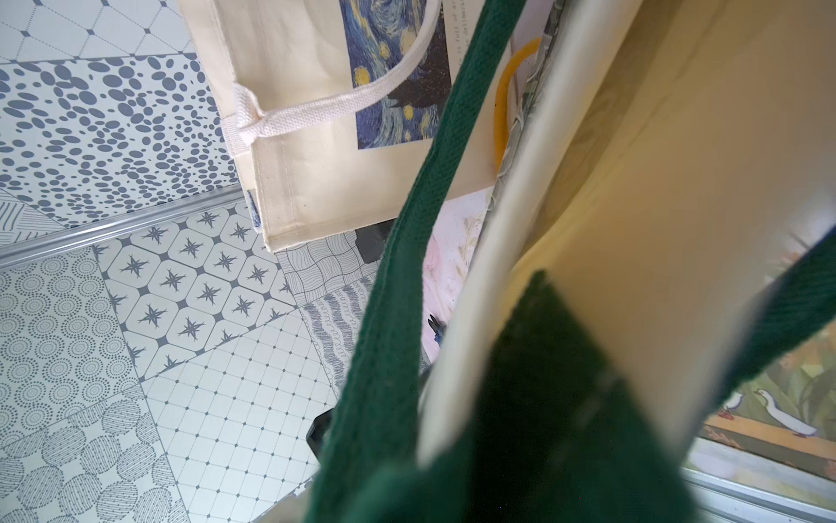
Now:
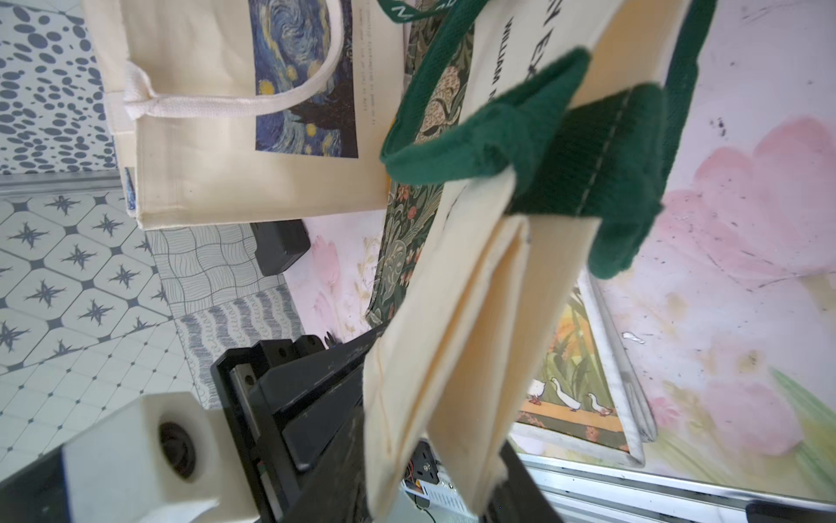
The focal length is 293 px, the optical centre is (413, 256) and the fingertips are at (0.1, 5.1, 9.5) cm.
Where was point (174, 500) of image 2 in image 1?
out of view
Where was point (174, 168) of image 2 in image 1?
[288, 185]
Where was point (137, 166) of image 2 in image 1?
[257, 191]
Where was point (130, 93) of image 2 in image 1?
[242, 118]
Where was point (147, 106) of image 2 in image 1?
[258, 128]
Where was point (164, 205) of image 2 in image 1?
[285, 224]
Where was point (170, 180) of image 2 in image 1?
[286, 198]
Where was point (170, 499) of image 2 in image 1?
out of view
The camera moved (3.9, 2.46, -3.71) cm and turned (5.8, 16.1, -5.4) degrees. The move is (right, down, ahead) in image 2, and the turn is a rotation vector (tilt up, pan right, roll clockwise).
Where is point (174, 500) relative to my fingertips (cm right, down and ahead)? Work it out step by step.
In image 1: out of view, so can't triangulate
Depth ≈ 8.1 cm
Right of the camera ≈ -6.7 cm
Down from the camera ≈ 6.3 cm
Offset = (right, down, depth) − fingertips = (-6.7, 6.3, 8.1) − (0.1, 5.1, 9.5) = (-6.8, 1.2, -1.4) cm
Would closing now pinch that exact spot? no
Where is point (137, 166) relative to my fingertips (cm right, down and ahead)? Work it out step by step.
In image 1: (257, 191)
Lens distortion: small
Corrected for the turn = (257, 191) rotated by (-5.8, -16.1, 5.4) degrees = (142, 189)
Shift in y = 189 − 166 = 23 px
Pixels from centre = 189 − 256 = -67 px
Depth = (focal length × move down − pixels from centre × move ahead) ÷ shift = (293 × 2.46 − (-67) × (-3.71)) ÷ 23 = (720.78 − 248.57) ÷ 23 = 472.21 ÷ 23 = 20.5 cm
Right of the camera ≈ -19.4 cm
Down from the camera ≈ -5.8 cm
Offset = (right, down, depth) − fingertips = (-19.4, -5.8, 20.5) − (0.1, 5.1, 9.5) = (-19.5, -10.9, 11.0) cm
Would closing now pinch that exact spot? no
